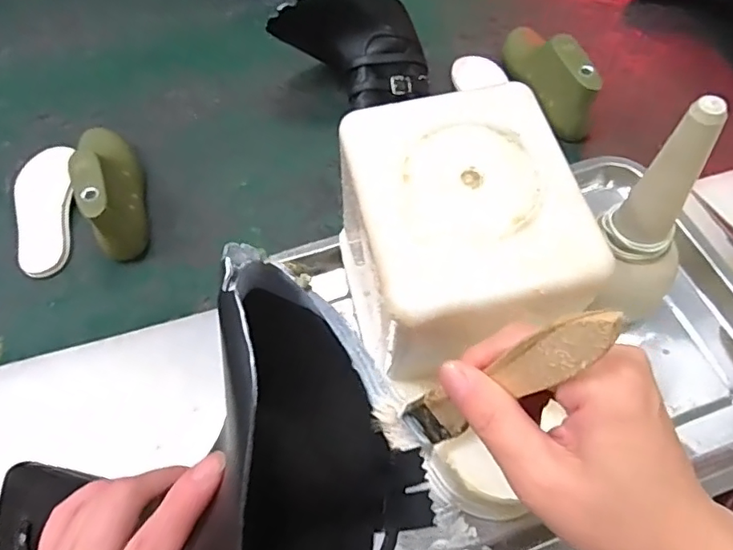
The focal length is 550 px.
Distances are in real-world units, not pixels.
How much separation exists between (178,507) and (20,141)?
622 millimetres

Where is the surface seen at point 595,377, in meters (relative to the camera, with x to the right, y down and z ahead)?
(0.078, 0.035, 0.186)

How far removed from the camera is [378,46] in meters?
0.611

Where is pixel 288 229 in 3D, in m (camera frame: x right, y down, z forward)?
(-0.083, -0.048, 0.585)

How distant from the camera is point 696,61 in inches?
26.94

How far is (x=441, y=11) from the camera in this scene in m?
0.765

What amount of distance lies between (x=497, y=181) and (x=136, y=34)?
0.653 metres

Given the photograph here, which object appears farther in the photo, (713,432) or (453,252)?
(713,432)

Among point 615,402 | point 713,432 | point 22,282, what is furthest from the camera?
point 22,282

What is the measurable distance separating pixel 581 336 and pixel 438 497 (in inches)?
9.98

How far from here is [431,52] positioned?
71.2cm

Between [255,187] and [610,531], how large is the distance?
1.656ft

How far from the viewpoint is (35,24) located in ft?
2.546

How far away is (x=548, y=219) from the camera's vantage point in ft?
1.009

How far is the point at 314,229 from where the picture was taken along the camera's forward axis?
1.942 ft

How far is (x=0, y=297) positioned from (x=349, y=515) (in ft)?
1.507

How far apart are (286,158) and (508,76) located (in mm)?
295

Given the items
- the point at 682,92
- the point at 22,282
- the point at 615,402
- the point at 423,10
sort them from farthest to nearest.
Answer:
1. the point at 423,10
2. the point at 682,92
3. the point at 22,282
4. the point at 615,402

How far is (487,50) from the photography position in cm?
71.9

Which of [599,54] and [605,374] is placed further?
[599,54]

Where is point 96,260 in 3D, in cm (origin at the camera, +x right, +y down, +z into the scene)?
(-28.2, -1.5, 57.1)

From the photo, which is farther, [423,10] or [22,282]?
[423,10]

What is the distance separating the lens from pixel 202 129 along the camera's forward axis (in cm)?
66.0
